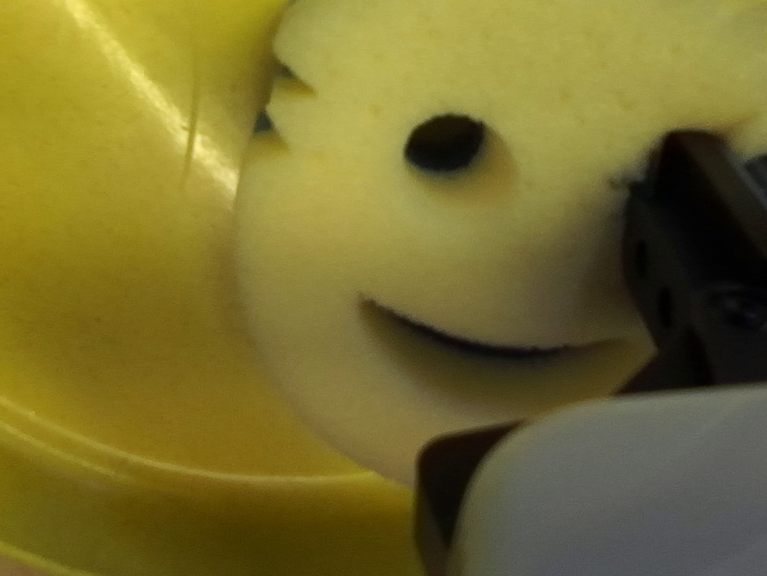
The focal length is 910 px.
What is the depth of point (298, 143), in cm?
15.1
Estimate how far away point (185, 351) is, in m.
0.201
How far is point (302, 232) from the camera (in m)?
0.157
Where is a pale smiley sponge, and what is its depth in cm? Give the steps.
Location: (499, 58)
Edges: (273, 45), (619, 265)
Size in the image = √((619 − 273)² + (265 − 45)²) = 410 px
Physical size ≈ 6.9 cm
Depth = focal length × physical size / size in the image = 910 × 6.9 / 410 = 15.3 cm
